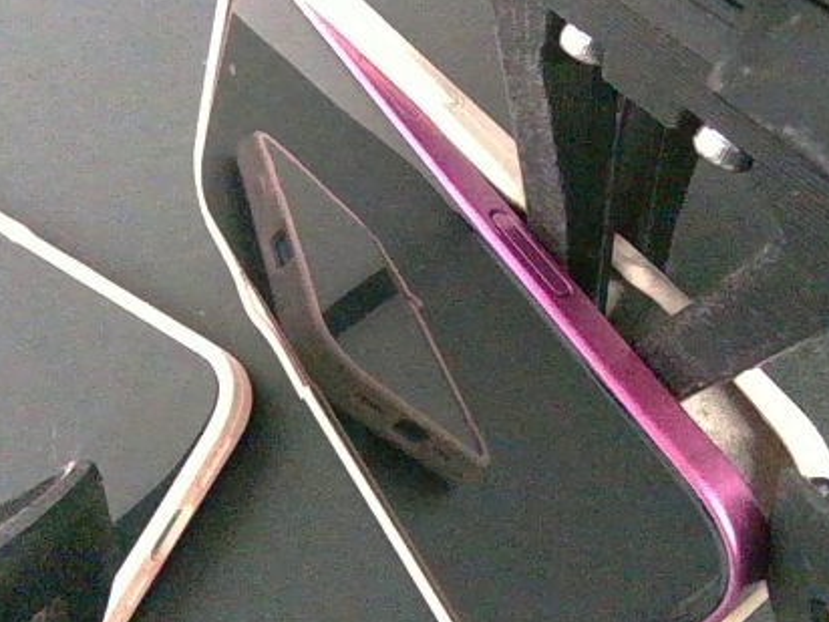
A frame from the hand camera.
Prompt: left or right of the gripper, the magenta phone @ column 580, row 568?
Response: Right!

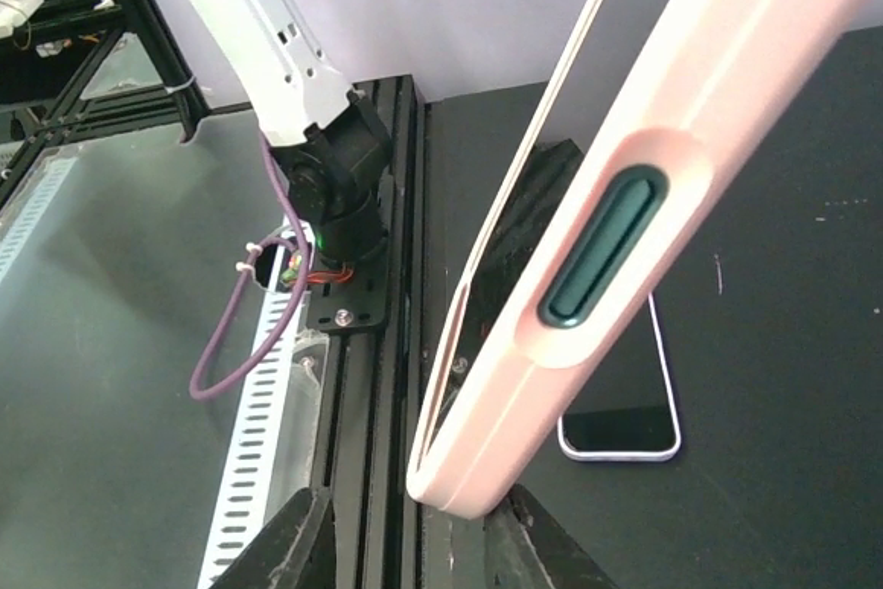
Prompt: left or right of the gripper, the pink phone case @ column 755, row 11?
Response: Right!

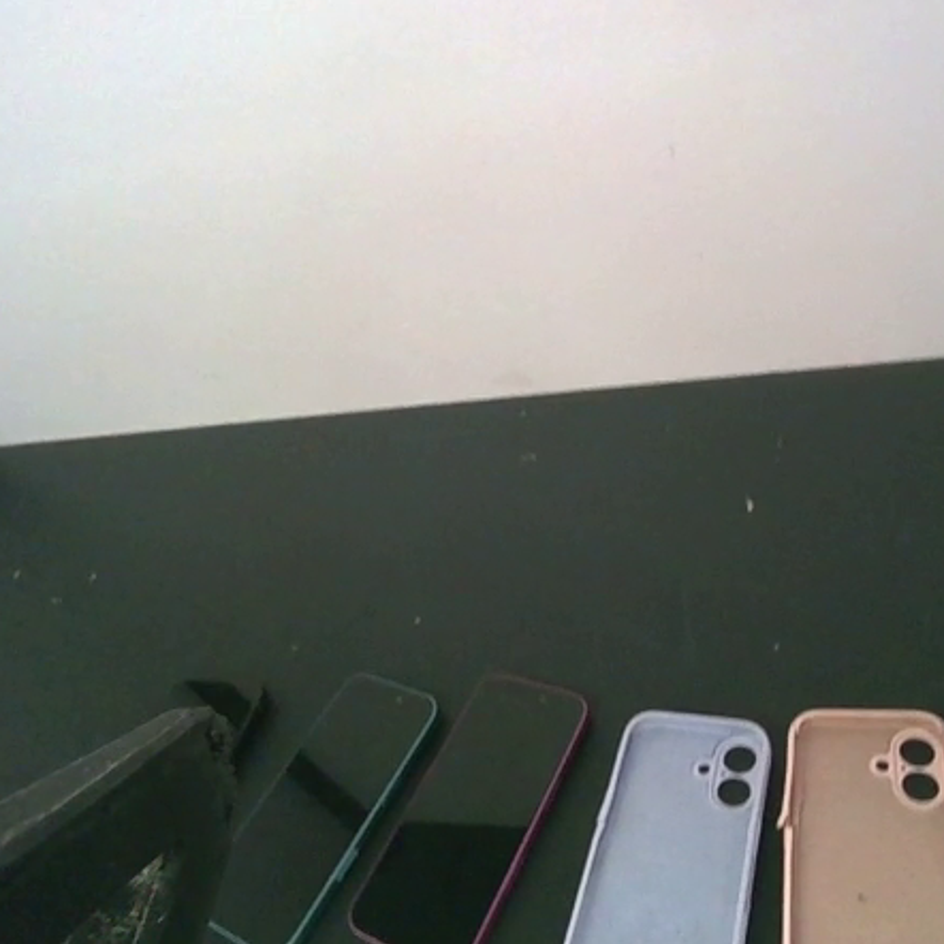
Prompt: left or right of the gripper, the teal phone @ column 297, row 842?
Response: Left!

